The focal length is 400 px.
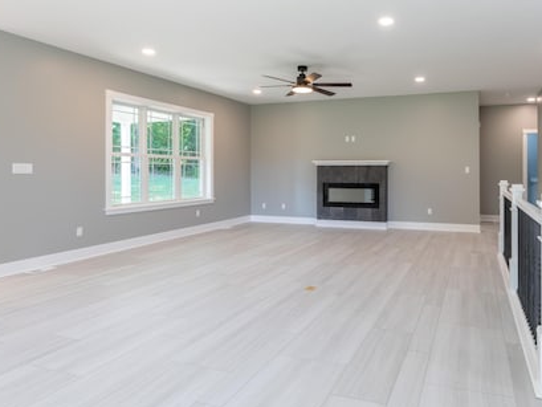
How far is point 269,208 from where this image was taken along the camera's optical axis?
9.62m

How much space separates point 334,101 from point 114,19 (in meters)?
5.36

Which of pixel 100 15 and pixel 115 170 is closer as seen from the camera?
pixel 100 15

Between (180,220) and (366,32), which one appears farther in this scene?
(180,220)

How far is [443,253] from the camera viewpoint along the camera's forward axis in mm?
5697

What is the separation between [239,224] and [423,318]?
626cm

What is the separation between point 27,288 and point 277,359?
313 cm

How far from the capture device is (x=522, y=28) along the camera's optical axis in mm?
4073

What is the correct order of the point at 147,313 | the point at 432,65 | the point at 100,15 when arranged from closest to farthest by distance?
the point at 147,313, the point at 100,15, the point at 432,65

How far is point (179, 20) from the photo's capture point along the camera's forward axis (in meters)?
4.34

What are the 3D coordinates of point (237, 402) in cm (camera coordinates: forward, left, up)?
(218, 16, -103)

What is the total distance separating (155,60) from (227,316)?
13.5 feet

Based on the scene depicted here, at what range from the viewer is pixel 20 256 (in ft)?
17.2

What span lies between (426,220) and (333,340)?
5835 millimetres

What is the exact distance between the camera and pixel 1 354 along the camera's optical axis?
292 cm

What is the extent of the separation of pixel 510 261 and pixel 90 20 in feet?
16.5

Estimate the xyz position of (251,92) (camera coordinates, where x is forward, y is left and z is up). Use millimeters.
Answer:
(8037, 367, 2220)

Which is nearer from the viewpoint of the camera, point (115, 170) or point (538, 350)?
point (538, 350)

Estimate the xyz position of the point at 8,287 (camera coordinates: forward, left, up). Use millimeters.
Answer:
(4583, 2667, -848)

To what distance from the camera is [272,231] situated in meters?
8.09

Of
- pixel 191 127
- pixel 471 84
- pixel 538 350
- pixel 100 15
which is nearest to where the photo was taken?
pixel 538 350

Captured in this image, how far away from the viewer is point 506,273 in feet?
14.1

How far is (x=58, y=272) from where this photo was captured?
16.9 ft
